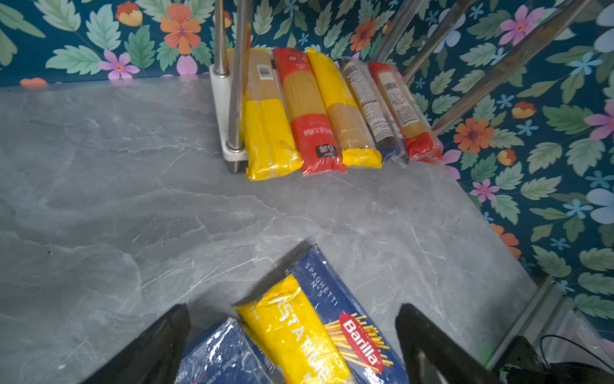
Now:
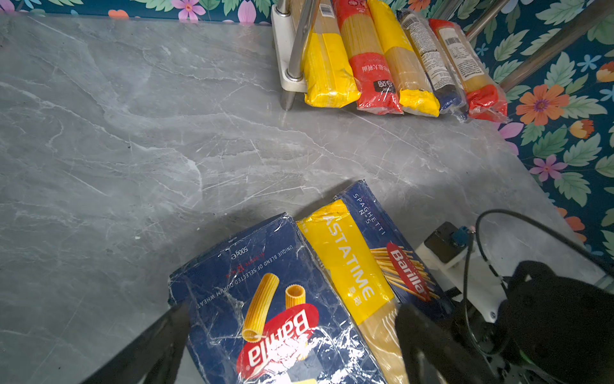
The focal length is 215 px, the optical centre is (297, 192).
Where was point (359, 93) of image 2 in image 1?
[301, 161]
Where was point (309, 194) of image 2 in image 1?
[262, 266]
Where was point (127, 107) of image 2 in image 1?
[45, 201]
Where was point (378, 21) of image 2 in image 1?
[318, 75]
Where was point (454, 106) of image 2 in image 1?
[395, 156]
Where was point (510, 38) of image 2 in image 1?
[442, 75]
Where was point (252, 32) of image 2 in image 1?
[194, 87]
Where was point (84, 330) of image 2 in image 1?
out of view
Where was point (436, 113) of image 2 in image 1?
[378, 166]
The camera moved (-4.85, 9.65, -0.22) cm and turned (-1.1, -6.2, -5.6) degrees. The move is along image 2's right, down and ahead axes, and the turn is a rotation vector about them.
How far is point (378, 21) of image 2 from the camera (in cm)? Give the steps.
Same point in image 1: (318, 75)
Lens distortion: small, but non-square pixels can throw off triangulation
Depth ≈ 42.4 cm
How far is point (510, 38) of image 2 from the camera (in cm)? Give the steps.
Same point in image 1: (442, 75)
Lens distortion: small, but non-square pixels can throw off triangulation
Depth ≈ 55.1 cm
